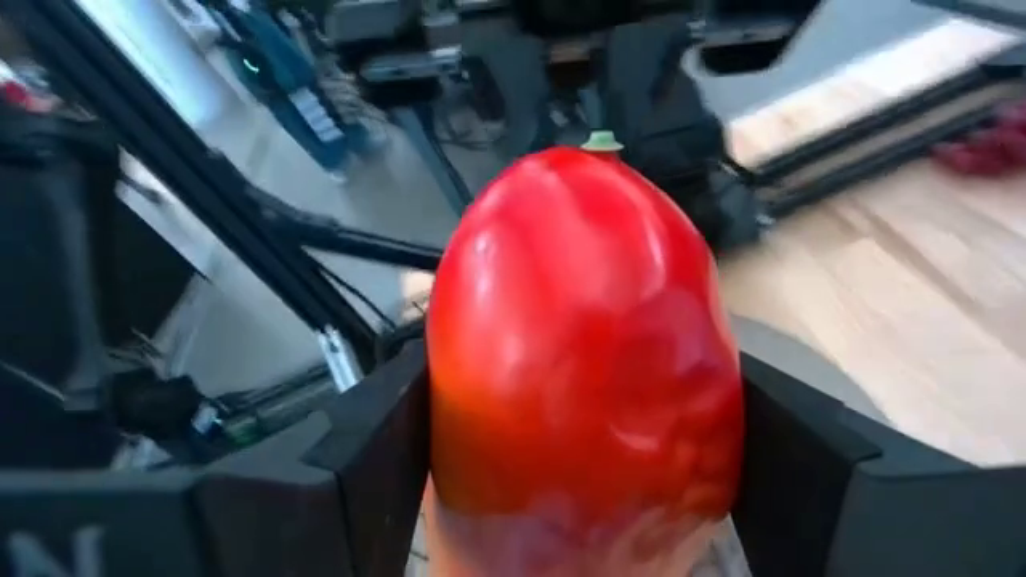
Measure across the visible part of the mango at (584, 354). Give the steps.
Real size ≈ 5.3 cm
Edge pixels: (427, 354), (738, 354)
Size in the image = 738 − 427 = 311 px
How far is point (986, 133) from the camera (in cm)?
43.4
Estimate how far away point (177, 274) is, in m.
2.86
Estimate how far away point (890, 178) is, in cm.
49.4
